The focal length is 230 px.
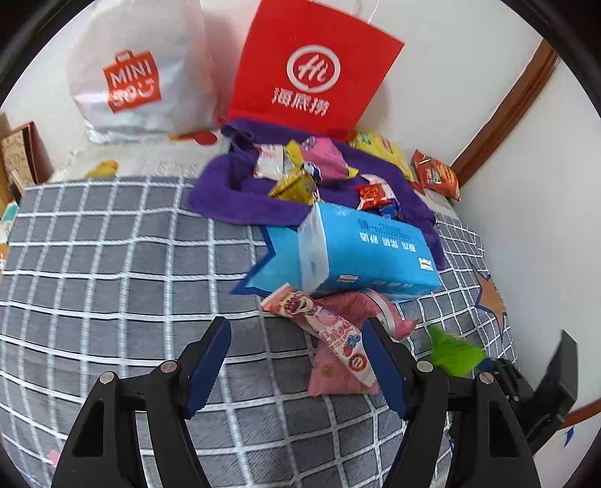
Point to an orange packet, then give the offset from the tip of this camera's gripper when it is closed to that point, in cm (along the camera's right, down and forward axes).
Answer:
(436, 175), offset (38.0, -26.8, 38.3)

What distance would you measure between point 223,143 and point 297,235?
21.4 cm

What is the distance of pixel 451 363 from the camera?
0.549ft

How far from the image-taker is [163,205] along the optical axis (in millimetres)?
221

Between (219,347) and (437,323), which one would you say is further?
(437,323)

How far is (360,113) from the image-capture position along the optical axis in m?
0.339

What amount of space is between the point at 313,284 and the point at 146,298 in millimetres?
154

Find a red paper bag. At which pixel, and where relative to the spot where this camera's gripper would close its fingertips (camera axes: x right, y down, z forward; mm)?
(312, 75), offset (25, -326, 146)

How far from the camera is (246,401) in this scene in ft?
0.509

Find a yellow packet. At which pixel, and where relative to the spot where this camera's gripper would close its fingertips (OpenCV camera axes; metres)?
(379, 148), offset (0.180, -0.276, 0.303)

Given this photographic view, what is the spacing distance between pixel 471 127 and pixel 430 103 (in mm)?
196

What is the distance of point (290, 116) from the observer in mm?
341

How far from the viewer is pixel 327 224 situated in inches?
8.37

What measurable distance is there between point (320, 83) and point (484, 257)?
25.10 inches

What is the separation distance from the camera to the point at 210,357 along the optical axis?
8.4cm

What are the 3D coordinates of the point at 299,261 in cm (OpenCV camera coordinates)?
(0.3, 0.1, 24.9)

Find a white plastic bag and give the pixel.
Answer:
(139, 75)

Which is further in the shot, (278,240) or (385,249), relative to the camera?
(278,240)

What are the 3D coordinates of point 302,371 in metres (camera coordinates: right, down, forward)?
(0.005, 0.096, 0.185)

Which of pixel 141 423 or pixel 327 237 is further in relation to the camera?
pixel 327 237

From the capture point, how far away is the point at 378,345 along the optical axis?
92 mm

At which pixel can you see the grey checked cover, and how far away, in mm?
[113,282], 163 mm

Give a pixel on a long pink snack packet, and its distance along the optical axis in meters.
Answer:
[331, 330], 0.172 meters
